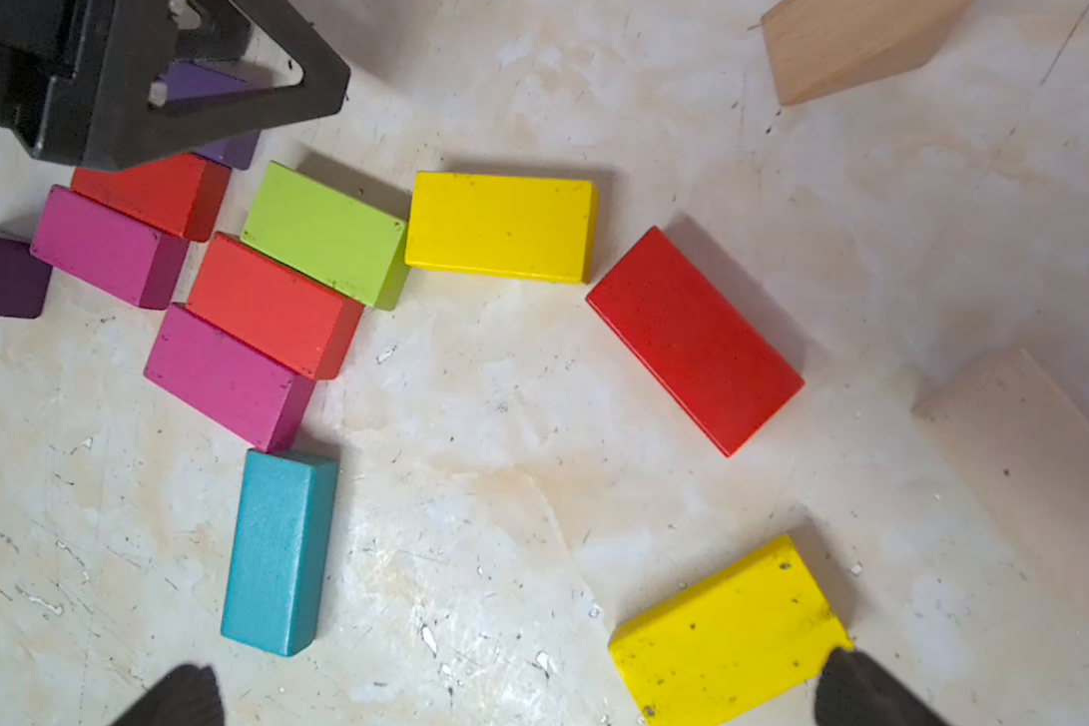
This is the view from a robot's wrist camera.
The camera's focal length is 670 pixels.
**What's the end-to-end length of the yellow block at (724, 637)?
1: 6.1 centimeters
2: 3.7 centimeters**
1: 6.1 centimeters

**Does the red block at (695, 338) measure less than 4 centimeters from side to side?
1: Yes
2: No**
1: Yes

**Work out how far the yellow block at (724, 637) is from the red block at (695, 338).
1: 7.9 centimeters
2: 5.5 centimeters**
1: 7.9 centimeters

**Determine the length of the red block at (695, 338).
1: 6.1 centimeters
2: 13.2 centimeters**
1: 6.1 centimeters

